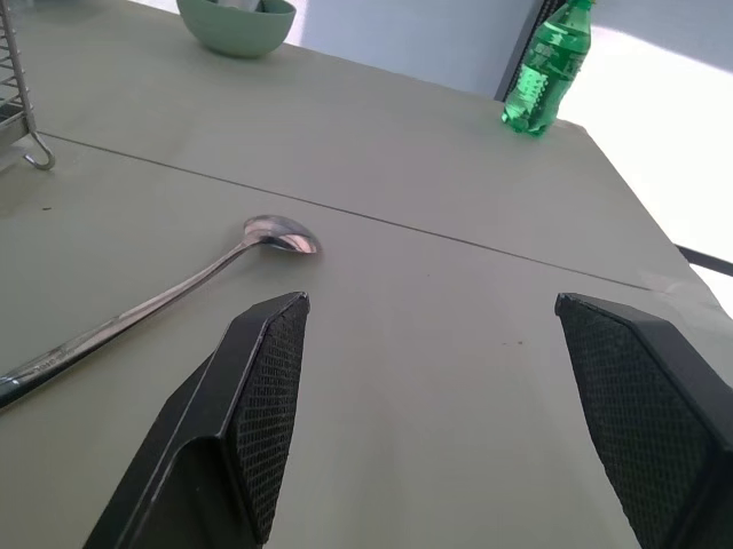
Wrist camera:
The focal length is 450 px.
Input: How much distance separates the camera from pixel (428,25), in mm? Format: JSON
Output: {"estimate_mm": 814}
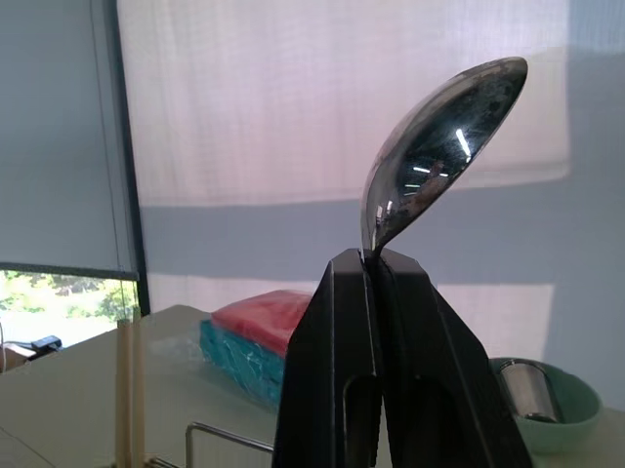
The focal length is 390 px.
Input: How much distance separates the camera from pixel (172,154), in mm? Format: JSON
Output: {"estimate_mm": 1009}
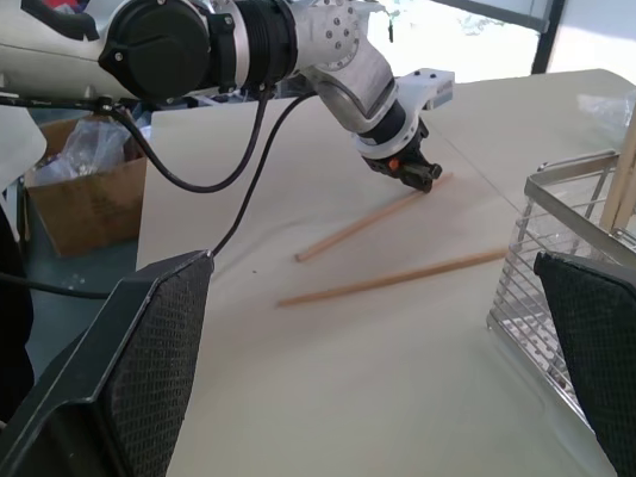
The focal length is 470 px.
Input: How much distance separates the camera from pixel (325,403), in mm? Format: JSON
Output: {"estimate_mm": 324}
